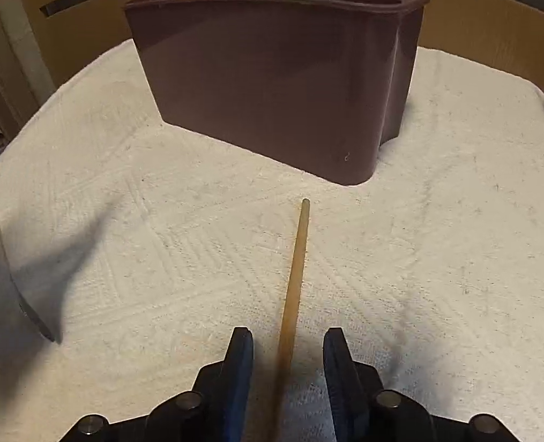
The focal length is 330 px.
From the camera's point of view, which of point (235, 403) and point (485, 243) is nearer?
point (235, 403)

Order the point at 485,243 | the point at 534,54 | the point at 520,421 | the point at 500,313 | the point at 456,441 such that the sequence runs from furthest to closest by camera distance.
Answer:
the point at 534,54
the point at 485,243
the point at 500,313
the point at 520,421
the point at 456,441

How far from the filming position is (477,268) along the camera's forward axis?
143 millimetres

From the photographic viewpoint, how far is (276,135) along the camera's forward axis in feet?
0.616

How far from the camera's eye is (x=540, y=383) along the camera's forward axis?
3.94 inches

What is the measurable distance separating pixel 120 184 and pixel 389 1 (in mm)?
207

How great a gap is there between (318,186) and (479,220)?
9.6 centimetres

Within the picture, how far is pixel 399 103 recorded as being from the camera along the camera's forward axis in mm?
181

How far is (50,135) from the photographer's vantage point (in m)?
0.276

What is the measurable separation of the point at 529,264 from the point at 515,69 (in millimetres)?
295

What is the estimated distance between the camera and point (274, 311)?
14.2cm

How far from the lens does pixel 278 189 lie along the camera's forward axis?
189 millimetres

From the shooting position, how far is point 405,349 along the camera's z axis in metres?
0.124

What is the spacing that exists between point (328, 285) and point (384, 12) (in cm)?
12.1

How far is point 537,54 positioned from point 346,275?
14.56 inches

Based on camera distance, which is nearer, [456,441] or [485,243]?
[456,441]

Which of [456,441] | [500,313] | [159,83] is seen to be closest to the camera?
[456,441]

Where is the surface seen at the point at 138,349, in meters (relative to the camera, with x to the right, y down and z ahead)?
(-0.063, 0.058, 0.136)

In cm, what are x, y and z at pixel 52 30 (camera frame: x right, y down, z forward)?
(-45.2, -40.5, 48.3)

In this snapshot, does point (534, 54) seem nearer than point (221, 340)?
No

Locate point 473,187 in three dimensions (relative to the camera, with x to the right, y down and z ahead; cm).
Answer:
(12.4, -2.3, 17.7)

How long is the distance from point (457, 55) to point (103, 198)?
15.51 inches

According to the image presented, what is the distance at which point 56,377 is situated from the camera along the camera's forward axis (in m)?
0.127
